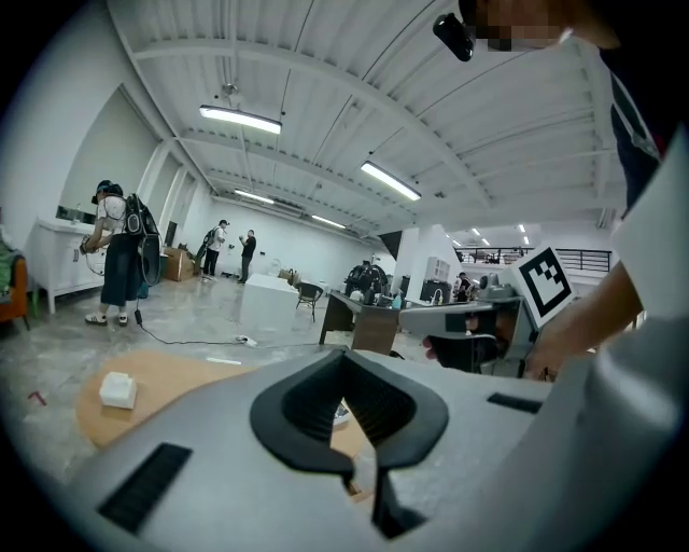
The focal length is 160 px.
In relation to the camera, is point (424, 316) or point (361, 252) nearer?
point (424, 316)

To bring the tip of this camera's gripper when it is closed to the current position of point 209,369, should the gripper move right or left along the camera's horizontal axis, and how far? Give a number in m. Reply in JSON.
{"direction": "left", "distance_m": 0.549}

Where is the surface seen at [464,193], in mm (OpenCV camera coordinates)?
(2198, -1411, 2344)

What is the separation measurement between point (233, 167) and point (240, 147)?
1.307 meters

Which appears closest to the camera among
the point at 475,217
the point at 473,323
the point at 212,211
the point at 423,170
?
the point at 473,323

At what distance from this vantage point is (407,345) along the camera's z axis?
2618 millimetres

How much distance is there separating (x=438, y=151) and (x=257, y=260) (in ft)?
16.751

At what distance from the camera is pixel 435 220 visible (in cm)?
336.3

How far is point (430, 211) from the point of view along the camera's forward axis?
3466mm

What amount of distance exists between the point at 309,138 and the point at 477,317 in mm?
2921

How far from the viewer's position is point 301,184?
3.657 m

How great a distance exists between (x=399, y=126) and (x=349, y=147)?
856 millimetres

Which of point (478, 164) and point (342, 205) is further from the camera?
point (342, 205)

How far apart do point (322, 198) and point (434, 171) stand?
9.740 ft

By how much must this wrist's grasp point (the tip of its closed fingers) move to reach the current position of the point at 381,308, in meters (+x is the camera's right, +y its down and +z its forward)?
(0.339, 0.273, 1.279)

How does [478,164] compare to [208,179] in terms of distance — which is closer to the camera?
[478,164]

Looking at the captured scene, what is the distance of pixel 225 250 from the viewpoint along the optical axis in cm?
445.3

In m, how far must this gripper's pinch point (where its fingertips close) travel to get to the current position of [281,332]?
2.246

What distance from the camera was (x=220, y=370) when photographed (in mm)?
515

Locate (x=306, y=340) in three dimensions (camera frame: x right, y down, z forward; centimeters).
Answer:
(-47.9, 91.0, 203.8)

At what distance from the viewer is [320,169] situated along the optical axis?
111.55 inches

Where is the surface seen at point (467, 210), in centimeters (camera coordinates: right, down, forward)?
(246.5, -120.2, 261.0)

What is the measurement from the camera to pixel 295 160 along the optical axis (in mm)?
2612

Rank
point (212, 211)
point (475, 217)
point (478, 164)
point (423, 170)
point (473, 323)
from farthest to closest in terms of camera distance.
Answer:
point (212, 211) > point (475, 217) > point (423, 170) > point (478, 164) > point (473, 323)

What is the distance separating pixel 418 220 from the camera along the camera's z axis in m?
3.809

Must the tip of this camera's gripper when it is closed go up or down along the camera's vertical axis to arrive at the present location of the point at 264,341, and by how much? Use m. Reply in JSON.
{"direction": "down", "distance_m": 0.749}

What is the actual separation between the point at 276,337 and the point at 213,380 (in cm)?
149.5
